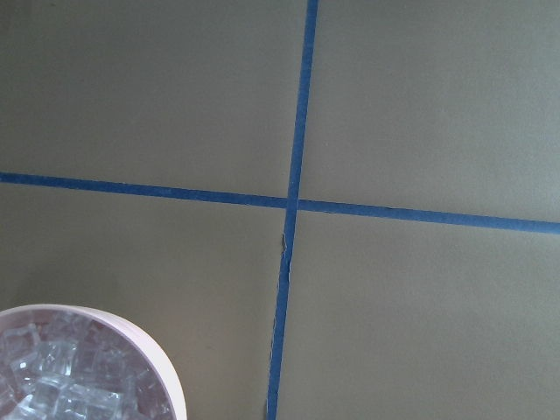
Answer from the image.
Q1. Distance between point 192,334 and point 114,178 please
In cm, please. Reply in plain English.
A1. The distance from point 192,334 to point 114,178 is 16.6 centimetres.

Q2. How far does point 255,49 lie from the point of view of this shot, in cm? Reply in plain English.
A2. The camera sees point 255,49 at a depth of 39.0 centimetres.

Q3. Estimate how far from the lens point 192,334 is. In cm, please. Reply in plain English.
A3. The distance between the lens and point 192,334 is 37.4 centimetres.

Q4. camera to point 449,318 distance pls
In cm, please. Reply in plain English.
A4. From the viewpoint of this photo, point 449,318 is 36.1 centimetres away.

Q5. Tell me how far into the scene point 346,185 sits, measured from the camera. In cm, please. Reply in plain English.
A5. The camera is separated from point 346,185 by 37.5 centimetres.

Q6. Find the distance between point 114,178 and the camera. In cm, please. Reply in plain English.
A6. Point 114,178 lies at roughly 39.0 centimetres from the camera.

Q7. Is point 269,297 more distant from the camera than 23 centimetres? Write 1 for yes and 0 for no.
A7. 1

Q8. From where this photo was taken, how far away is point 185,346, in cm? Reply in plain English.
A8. Along the camera's viewing axis, point 185,346 is 37.3 centimetres out.

